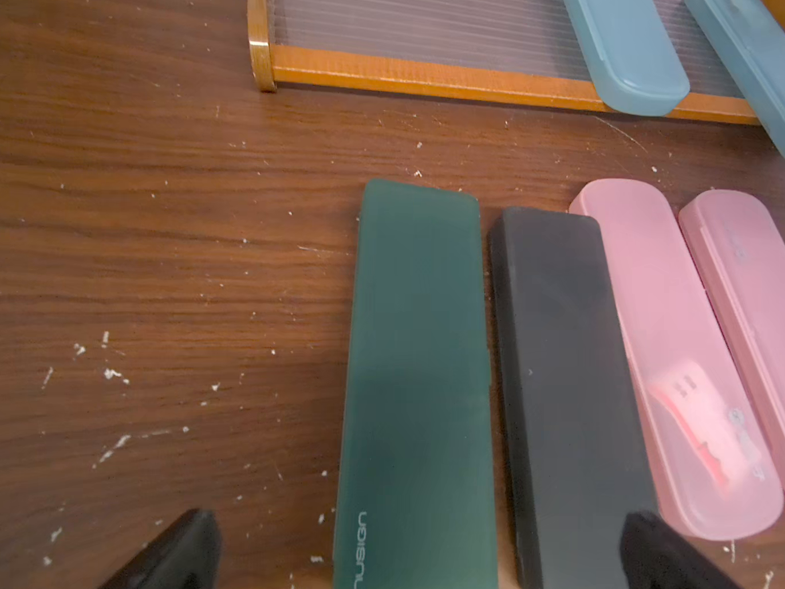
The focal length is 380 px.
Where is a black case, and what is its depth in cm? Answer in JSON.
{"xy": [582, 479], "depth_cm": 18.8}
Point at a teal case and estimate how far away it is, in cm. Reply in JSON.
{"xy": [414, 548], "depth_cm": 16.0}
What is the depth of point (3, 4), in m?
0.234
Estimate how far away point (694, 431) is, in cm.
22.0
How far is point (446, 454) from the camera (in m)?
0.176
